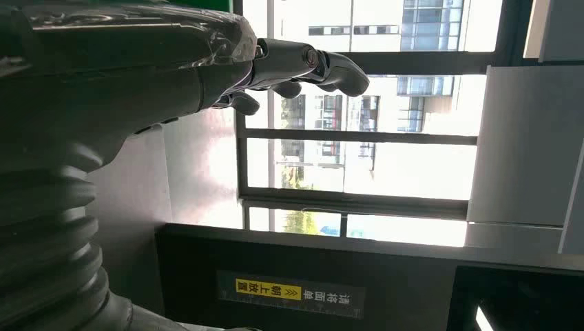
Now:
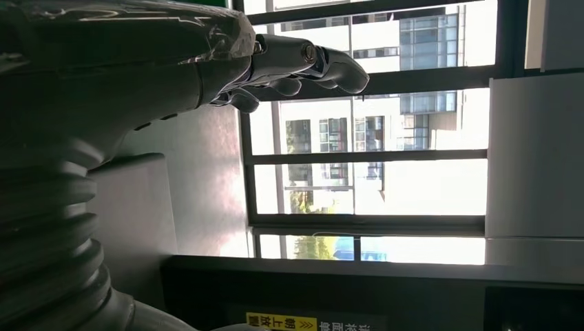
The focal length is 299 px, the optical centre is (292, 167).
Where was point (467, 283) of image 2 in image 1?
[441, 262]
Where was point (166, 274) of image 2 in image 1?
[160, 240]
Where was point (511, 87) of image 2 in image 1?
[507, 76]
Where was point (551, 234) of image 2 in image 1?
[528, 221]
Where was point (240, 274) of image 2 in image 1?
[232, 244]
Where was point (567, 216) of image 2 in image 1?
[546, 205]
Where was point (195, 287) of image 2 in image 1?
[188, 254]
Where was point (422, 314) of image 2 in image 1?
[398, 287]
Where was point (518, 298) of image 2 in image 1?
[485, 278]
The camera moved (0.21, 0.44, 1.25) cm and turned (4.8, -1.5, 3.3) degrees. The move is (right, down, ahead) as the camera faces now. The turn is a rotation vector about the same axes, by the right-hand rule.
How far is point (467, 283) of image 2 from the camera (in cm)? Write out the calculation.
Match in image 1: (441, 262)
Lens distortion: small
With the camera's turn undone = (441, 262) rotated by (-4.8, 1.5, -3.3) degrees = (462, 282)
Disparity in x = 462 - 467 = -5 px, too small to triangulate
Depth ~ 28.2 cm
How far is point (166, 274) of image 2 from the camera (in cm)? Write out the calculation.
Match in image 1: (160, 240)
Lens distortion: small
With the camera's turn undone = (160, 240) rotated by (-4.8, 1.5, -3.3) degrees = (171, 274)
Disparity in x = 171 - 166 = 5 px, too small to triangulate
Depth ~ 35.5 cm
